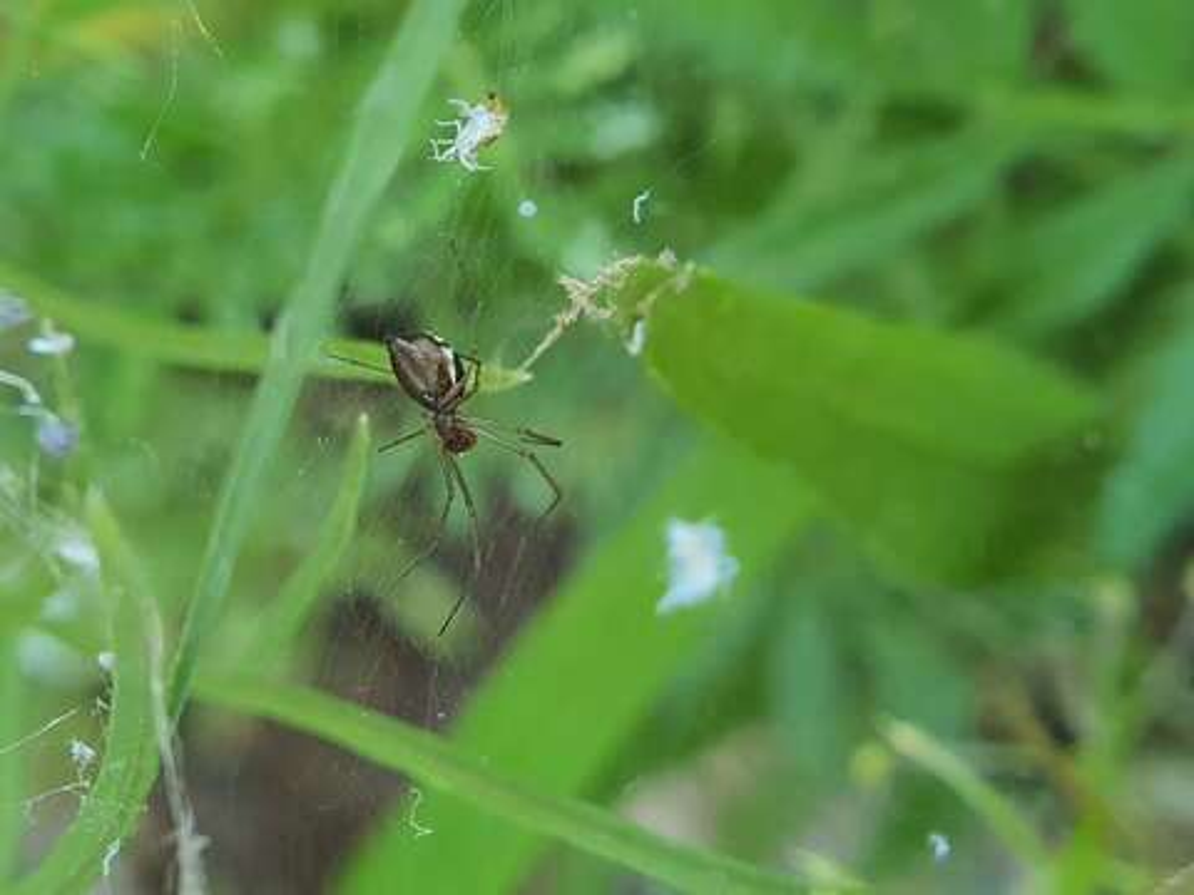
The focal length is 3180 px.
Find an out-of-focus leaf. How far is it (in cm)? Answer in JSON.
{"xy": [879, 418], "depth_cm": 12.9}
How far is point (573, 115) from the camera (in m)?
0.138
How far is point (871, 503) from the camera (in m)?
0.131
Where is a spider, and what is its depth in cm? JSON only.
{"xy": [453, 428], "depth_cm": 10.8}
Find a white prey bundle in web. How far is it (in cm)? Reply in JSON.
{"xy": [471, 133], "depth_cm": 10.8}
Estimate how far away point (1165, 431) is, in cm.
12.8
